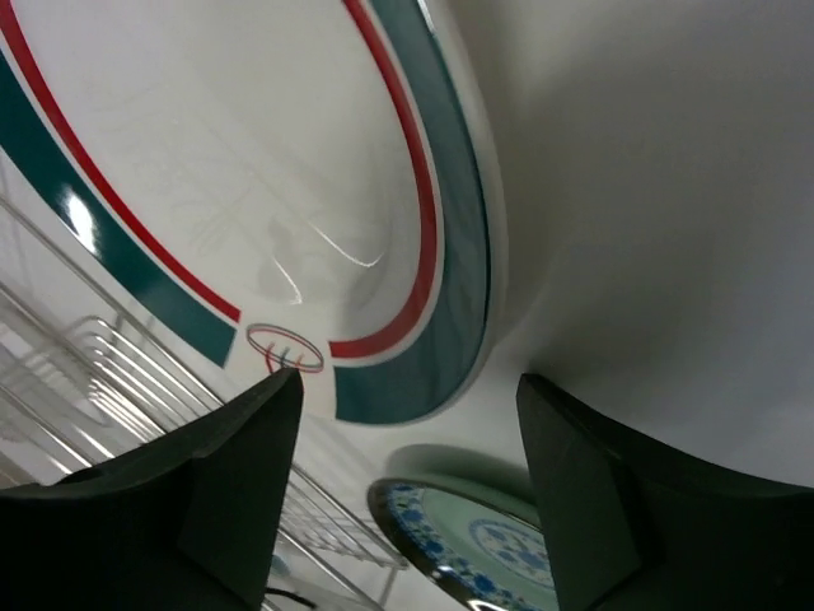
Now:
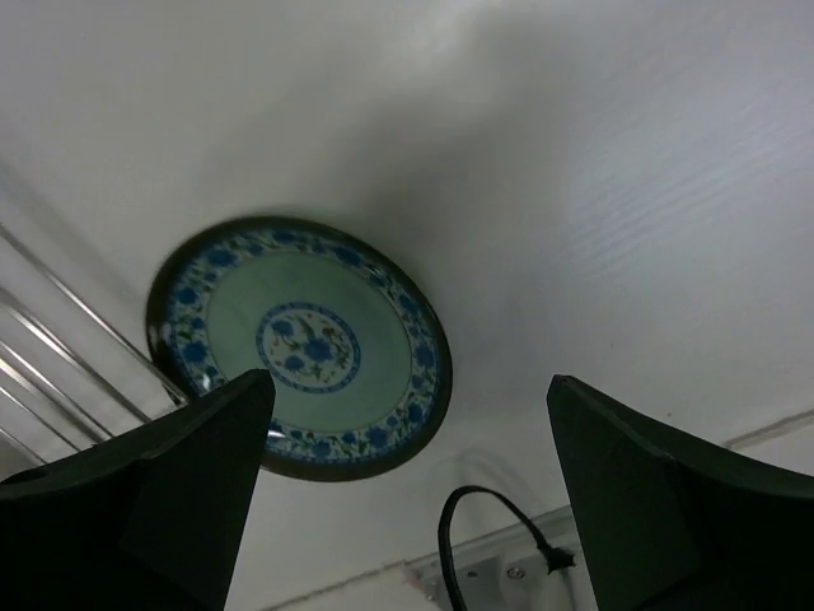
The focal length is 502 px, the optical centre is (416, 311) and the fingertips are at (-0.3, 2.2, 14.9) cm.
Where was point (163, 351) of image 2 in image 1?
[384, 511]
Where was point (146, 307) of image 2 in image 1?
[368, 489]
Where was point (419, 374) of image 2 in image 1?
out of view
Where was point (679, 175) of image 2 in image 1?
out of view
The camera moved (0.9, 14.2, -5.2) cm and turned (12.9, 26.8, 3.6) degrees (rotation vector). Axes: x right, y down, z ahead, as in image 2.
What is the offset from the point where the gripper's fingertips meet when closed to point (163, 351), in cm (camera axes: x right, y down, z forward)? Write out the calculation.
In image 1: (384, 511)
Lens distortion: small
With the camera's turn undone = (384, 511) rotated by (-12.9, -26.8, -3.6) degrees = (117, 719)
Parallax in y = 719 - 351 = 368 px
Pixels from centre = 719 - 311 = 408 px
Depth = (focal length * move down - pixels from centre * move ahead) / parallax = (502 * 14.2 - 408 * (-5.2)) / 368 = (7128.4 - (-2121.6)) / 368 = 9250 / 368 = 25.1 cm
Right of the camera ≈ -12.8 cm
Down from the camera ≈ 2.0 cm
From the fingertips = (right, down, depth) - fingertips = (-12.8, 2.0, 25.1) - (-0.3, 2.2, 14.9) = (-12.5, -0.2, 10.2) cm
Is that point where the fingertips would close? no
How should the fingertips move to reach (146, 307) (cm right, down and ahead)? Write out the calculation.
In image 1: (368, 489)
Lens distortion: small
With the camera's turn undone = (368, 489) rotated by (-12.9, -26.8, -3.6) degrees = (93, 694)
Parallax in y = 694 - 307 = 387 px
Pixels from centre = 694 - 311 = 383 px
Depth = (focal length * move down - pixels from centre * move ahead) / parallax = (502 * 14.2 - 383 * (-5.2)) / 387 = (7128.4 - (-1991.6)) / 387 = 9120 / 387 = 23.6 cm
Right of the camera = (x - centre x) * depth / focal length = (146 - 416) * 23.6 / 502 = -12.7 cm
Down from the camera = (y - centre y) * depth / focal length = (307 - 311) * 23.6 / 502 = -0.2 cm
From the fingertips = (right, down, depth) - fingertips = (-12.7, -0.2, 23.6) - (-0.3, 2.2, 14.9) = (-12.4, -2.4, 8.7) cm
Is that point where the fingertips would close? no
